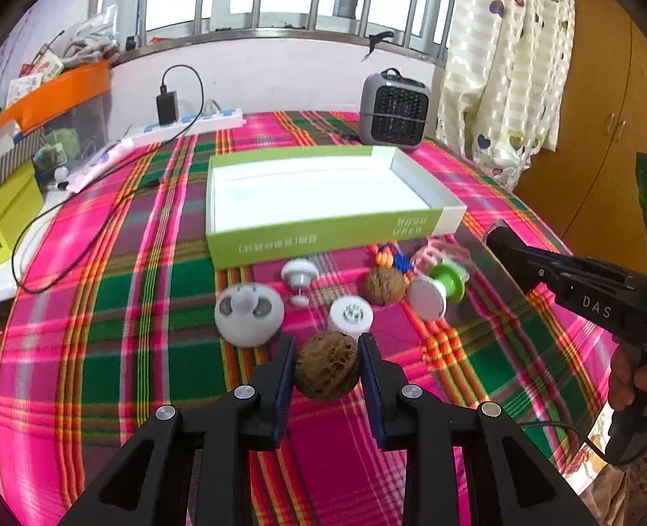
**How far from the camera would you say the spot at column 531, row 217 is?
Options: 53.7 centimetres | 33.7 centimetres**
33.7 centimetres

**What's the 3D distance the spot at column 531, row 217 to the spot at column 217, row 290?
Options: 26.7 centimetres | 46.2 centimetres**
46.2 centimetres

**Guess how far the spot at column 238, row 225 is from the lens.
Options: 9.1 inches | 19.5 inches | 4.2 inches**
9.1 inches

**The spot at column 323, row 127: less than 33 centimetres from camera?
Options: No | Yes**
No

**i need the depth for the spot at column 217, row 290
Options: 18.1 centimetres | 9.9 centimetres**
18.1 centimetres

